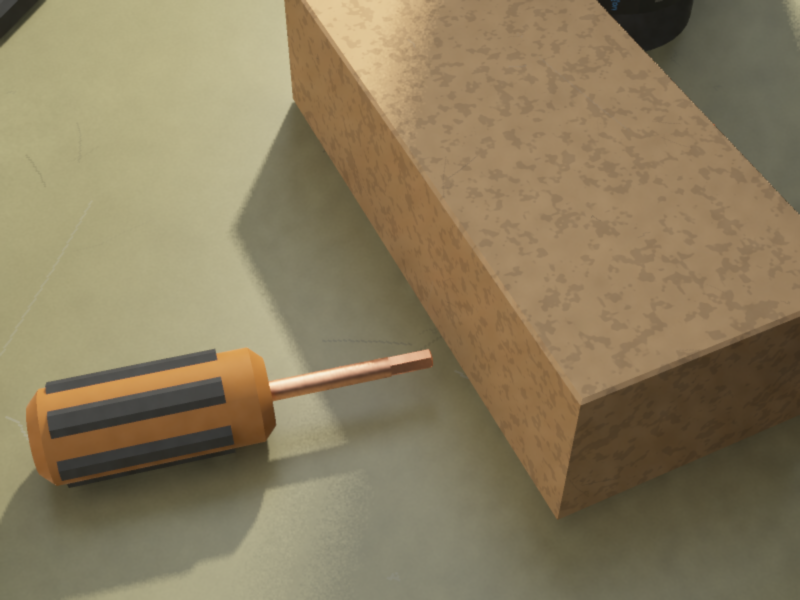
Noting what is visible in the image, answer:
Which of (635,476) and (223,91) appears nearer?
(635,476)

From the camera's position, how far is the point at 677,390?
245mm

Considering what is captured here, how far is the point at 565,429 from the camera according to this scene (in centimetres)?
24.2

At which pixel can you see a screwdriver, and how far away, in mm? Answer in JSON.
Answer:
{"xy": [172, 411], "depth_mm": 259}

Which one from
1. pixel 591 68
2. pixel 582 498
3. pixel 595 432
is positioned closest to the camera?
pixel 595 432

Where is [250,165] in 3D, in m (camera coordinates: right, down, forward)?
(-0.042, -0.038, 0.337)

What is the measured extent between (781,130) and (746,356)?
12.2 centimetres

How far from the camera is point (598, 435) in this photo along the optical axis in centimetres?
24.4

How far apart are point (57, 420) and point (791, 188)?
204mm

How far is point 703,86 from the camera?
0.359m

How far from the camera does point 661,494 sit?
27.0 centimetres

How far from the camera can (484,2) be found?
0.311 meters

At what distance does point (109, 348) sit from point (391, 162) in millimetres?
83

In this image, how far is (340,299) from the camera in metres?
0.306

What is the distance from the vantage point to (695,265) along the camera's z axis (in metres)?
0.253

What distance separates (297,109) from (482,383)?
0.115 metres

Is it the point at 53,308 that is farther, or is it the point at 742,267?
the point at 53,308

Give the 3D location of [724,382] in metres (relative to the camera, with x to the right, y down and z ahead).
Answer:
(0.068, 0.017, 0.252)
